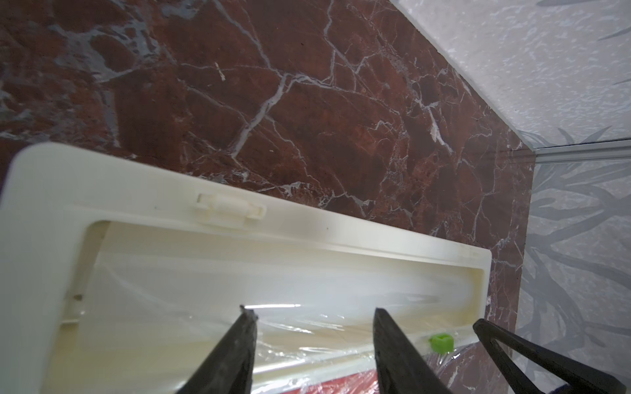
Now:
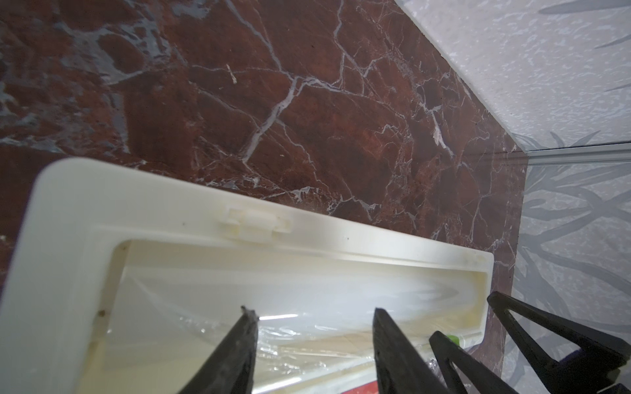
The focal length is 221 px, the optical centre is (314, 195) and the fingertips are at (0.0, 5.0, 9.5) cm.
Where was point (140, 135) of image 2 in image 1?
[130, 130]
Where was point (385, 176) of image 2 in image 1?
[380, 173]
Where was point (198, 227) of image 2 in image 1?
[172, 211]
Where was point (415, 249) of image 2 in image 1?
[403, 242]
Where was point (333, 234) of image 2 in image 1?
[313, 224]
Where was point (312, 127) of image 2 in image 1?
[302, 123]
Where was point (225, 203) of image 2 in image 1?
[196, 188]
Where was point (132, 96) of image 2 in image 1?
[122, 93]
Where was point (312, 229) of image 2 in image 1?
[291, 218]
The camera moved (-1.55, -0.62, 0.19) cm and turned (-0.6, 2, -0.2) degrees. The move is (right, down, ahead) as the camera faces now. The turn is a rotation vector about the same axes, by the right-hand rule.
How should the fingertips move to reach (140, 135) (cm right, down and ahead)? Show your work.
In image 1: (130, 130)
Lens distortion: small
With the camera's turn undone = (130, 130) rotated by (0.6, -2, 0.2) degrees = (116, 125)
Parallax in x = 116 - 140 = -24 px
Pixels from centre = 116 - 314 = -198 px
Depth = (focal length * move right - pixels from centre * move ahead) / parallax = (221 * (-1.55) - (-198) * 0.19) / (-24) = (-342.55 - (-37.62)) / (-24) = -304.93 / (-24) = 12.7 cm
Right of the camera = (x - centre x) * depth / focal length = (140 - 314) * 12.7 / 221 = -10.0 cm
Down from the camera = (y - centre y) * depth / focal length = (135 - 195) * 12.7 / 221 = -3.4 cm
From the fingertips = (right, down, depth) - fingertips = (-10.0, -3.4, 12.7) - (0.0, 5.0, 9.5) = (-10.0, -8.4, 3.2) cm
Between the fingers? no
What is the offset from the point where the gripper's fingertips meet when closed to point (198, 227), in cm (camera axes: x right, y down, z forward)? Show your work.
In image 1: (172, 211)
Lens distortion: small
With the camera's turn undone = (172, 211) rotated by (0.6, -2, 0.2) degrees = (161, 209)
Parallax in x = 161 - 198 = -37 px
Pixels from centre = 161 - 314 = -153 px
Depth = (focal length * move right - pixels from centre * move ahead) / parallax = (221 * (-1.55) - (-153) * 0.19) / (-37) = (-342.55 - (-29.07)) / (-37) = -313.48 / (-37) = 8.5 cm
Right of the camera = (x - centre x) * depth / focal length = (198 - 314) * 8.5 / 221 = -4.5 cm
Down from the camera = (y - centre y) * depth / focal length = (227 - 195) * 8.5 / 221 = 1.2 cm
From the fingertips = (right, down, depth) - fingertips = (-4.5, 1.2, 8.5) - (0.0, 5.0, 9.5) = (-4.5, -3.8, -1.0) cm
Between the fingers? no
